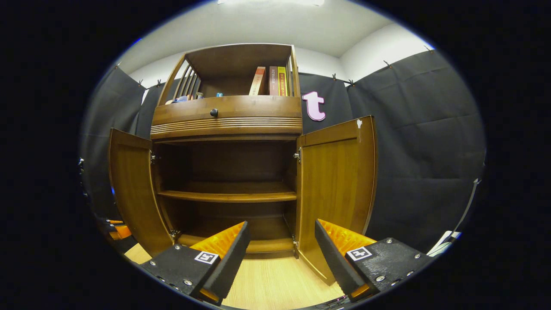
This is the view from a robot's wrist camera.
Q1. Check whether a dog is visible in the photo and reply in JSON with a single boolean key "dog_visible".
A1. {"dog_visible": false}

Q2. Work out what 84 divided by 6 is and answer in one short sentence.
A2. 84 divided by 6 is 14.

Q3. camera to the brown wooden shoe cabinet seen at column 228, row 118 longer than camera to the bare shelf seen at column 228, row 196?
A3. no

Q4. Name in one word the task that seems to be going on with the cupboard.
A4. Opening

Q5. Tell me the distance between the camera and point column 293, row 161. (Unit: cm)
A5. Around 55.1 cm.

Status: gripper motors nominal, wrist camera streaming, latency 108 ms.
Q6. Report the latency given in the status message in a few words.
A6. The latency is 108 ms.

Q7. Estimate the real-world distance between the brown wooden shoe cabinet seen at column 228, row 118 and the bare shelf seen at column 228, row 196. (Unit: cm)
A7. Close to 33.1 cm.

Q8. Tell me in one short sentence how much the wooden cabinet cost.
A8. I can't tell the cabinet's price from a photo.

